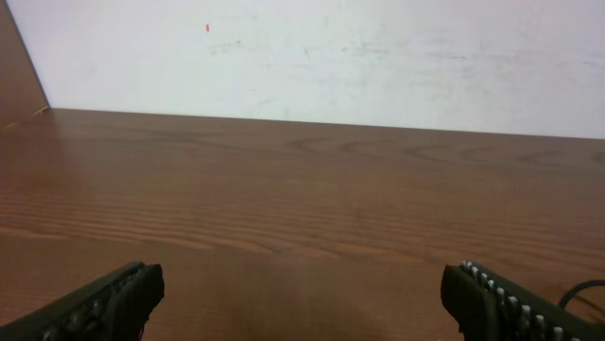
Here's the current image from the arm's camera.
Between the spot at (12, 238) and the spot at (580, 228), the one that lies farther from the camera is the spot at (580, 228).
For the spot at (132, 173) versus the spot at (131, 58), closer to the camera is the spot at (132, 173).
The depth of the spot at (545, 211) is 403 millimeters.
